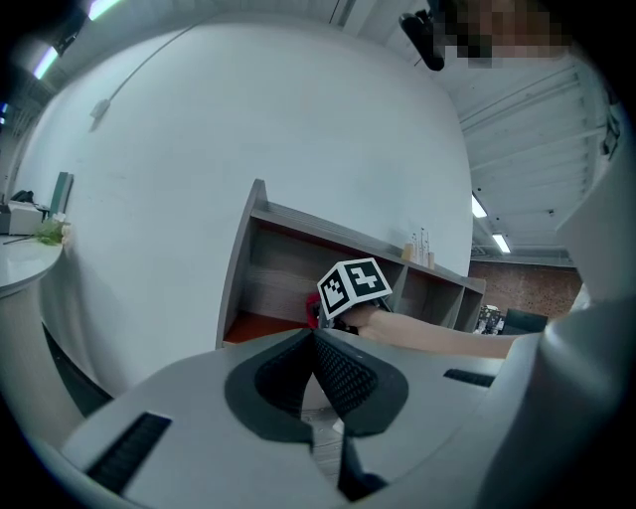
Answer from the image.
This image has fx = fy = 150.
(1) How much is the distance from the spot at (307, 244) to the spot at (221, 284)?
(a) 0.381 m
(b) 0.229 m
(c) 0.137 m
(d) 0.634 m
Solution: b
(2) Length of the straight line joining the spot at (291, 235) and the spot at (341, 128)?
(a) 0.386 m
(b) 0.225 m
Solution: a
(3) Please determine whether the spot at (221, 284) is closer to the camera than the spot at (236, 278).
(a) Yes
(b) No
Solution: b
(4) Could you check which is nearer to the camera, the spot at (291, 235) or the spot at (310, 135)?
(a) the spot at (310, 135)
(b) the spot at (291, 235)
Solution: b
